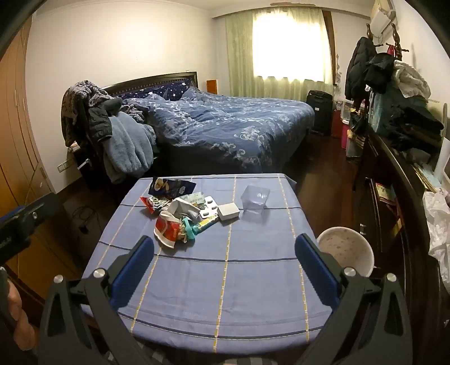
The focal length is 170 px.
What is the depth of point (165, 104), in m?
1.014
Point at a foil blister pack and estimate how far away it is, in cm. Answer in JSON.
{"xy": [209, 208], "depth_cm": 48.7}
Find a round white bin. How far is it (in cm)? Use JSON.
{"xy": [347, 251], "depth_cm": 48.3}
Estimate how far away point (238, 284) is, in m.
0.295
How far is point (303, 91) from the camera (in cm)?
253.5
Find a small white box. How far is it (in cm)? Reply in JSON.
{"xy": [228, 211], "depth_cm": 43.7}
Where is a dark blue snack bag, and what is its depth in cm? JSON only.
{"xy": [170, 187], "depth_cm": 49.4}
